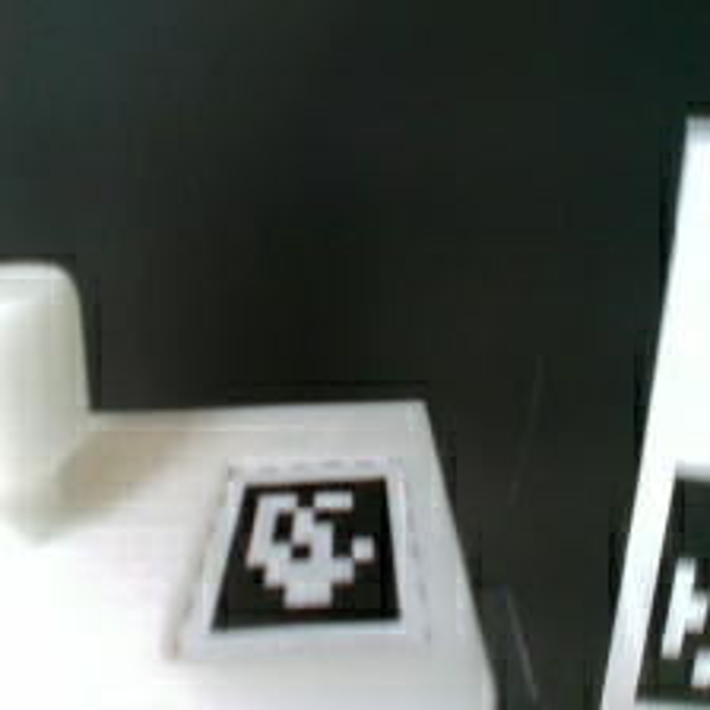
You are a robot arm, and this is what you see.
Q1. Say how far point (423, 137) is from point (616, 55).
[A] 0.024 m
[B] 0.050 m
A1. [B] 0.050 m

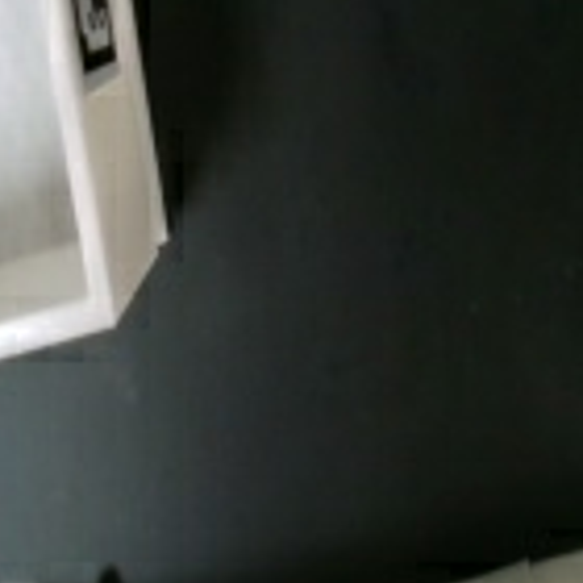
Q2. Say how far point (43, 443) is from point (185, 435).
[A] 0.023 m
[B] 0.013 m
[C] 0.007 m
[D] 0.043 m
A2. [D] 0.043 m

